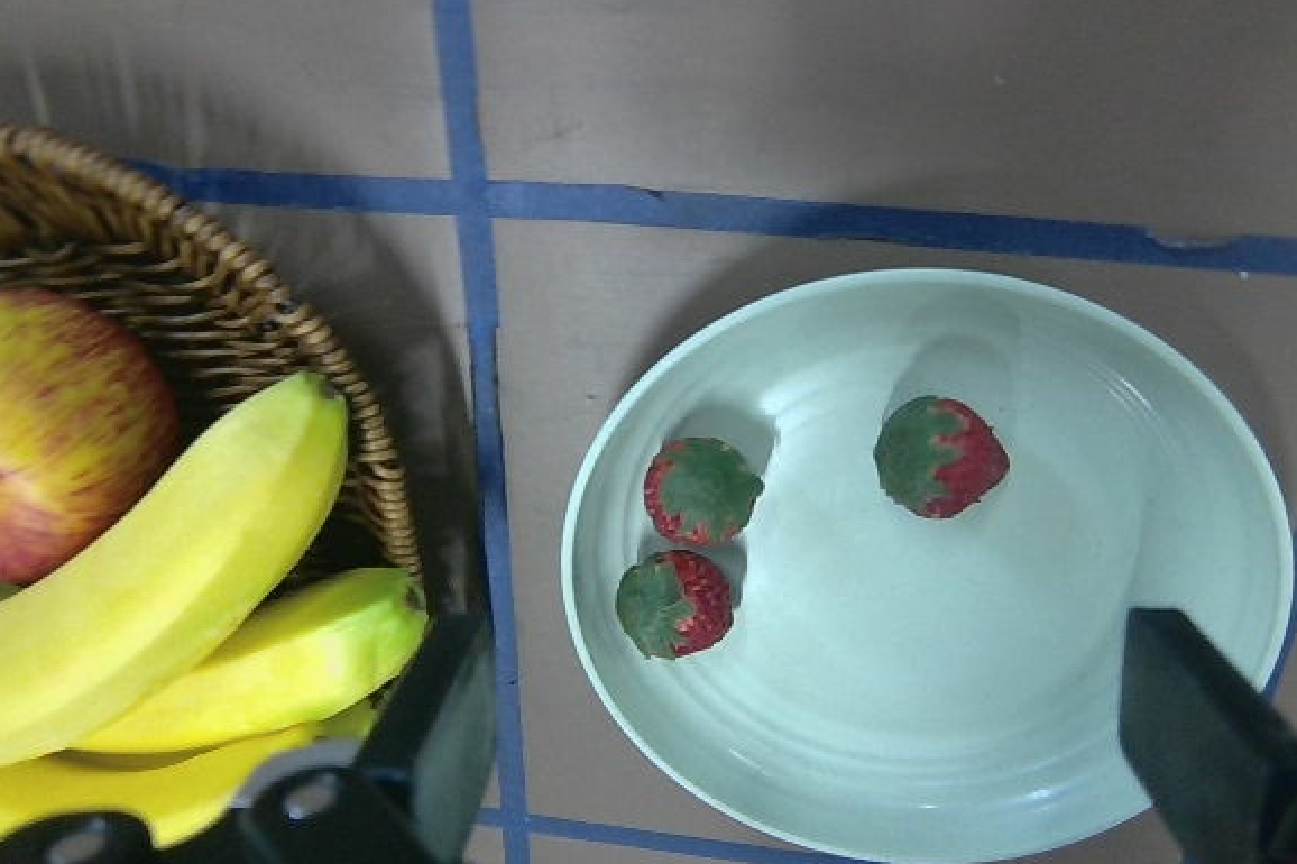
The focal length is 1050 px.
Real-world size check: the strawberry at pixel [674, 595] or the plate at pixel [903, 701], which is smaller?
The strawberry.
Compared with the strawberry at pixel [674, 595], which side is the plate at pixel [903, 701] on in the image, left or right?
Right.
